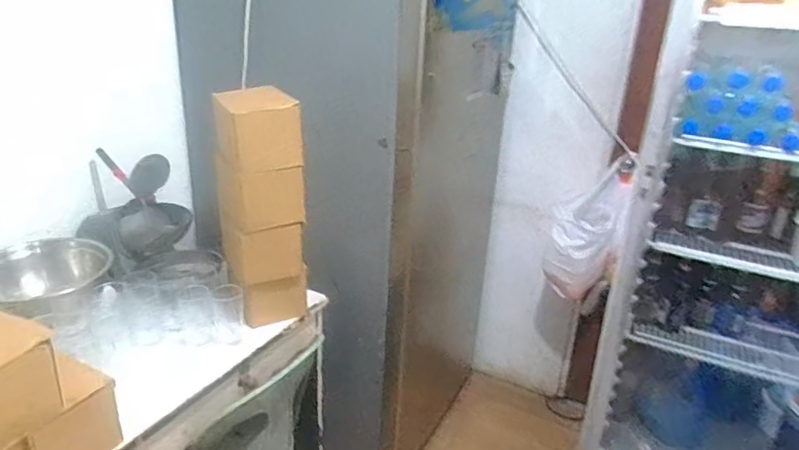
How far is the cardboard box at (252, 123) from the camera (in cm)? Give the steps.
Edge pixels: (214, 127), (302, 127)
Actual size ≈ 18.0 cm
Apparent size = 302 - 214 = 88 px
Focal length ≈ 540 px
Distance from the camera = focal length × actual size / apparent size = 540 × 18.0 / 88 = 110.5 cm
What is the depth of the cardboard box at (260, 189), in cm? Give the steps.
Edge pixels: (217, 193), (305, 193)
Actual size ≈ 19.2 cm
Apparent size = 305 - 217 = 88 px
Distance from the camera = focal length × actual size / apparent size = 540 × 19.2 / 88 = 117.8 cm
